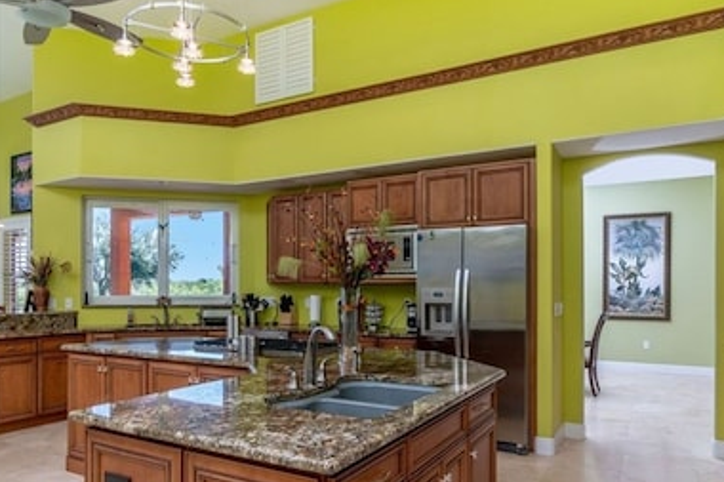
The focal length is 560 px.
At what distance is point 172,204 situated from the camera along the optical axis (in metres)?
6.63

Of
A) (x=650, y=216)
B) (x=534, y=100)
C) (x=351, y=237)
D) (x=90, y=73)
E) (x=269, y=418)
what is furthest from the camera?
(x=650, y=216)

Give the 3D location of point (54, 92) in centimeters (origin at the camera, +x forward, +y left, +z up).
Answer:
(604, 334, 159)

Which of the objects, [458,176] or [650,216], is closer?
[458,176]

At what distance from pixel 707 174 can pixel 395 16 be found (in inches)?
211

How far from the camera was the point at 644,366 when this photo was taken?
8.58 meters

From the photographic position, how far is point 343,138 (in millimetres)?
5627

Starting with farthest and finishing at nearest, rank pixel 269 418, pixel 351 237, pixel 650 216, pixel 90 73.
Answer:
pixel 650 216, pixel 90 73, pixel 351 237, pixel 269 418

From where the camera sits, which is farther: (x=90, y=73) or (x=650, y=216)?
(x=650, y=216)

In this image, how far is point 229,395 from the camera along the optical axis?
218cm

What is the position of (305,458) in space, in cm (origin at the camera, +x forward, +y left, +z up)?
(139, 15, -56)

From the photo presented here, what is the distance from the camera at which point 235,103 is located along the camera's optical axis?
6355 millimetres

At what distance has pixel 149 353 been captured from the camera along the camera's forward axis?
12.2 feet

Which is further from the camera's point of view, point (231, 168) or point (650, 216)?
point (650, 216)

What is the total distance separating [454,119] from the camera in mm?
5043

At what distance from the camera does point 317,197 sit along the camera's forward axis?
6.03 m

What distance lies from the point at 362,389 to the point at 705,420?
477 centimetres

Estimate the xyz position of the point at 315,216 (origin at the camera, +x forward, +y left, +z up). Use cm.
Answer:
(597, 51, 25)

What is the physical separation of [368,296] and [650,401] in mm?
3622

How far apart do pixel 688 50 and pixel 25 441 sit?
6229mm

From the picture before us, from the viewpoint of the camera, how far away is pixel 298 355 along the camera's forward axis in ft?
12.2

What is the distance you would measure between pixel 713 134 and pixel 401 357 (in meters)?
3.07

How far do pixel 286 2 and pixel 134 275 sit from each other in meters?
3.44
